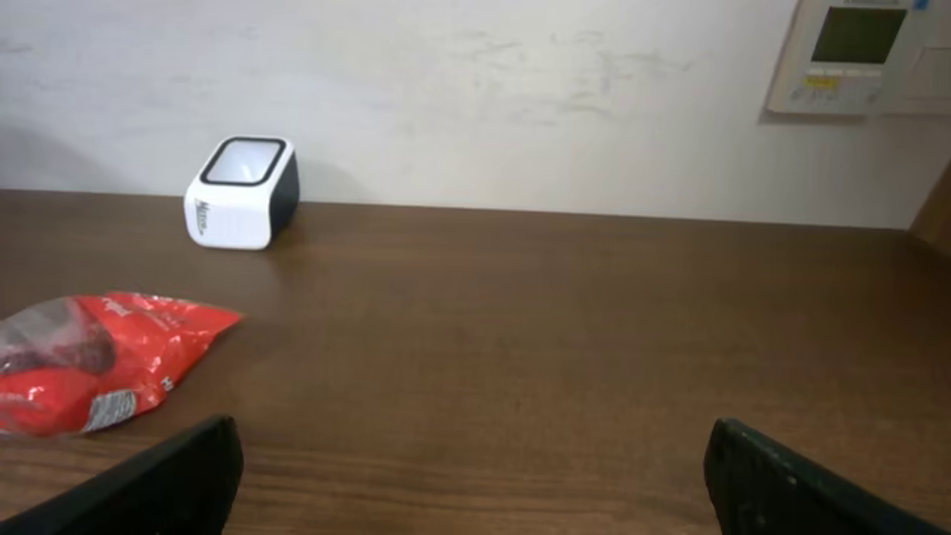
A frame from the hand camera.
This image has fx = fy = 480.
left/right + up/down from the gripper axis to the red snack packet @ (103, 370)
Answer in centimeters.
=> 23.2 centimeters left; 11.4 centimeters down
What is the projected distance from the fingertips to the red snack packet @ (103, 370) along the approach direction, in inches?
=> Around 6.8 inches
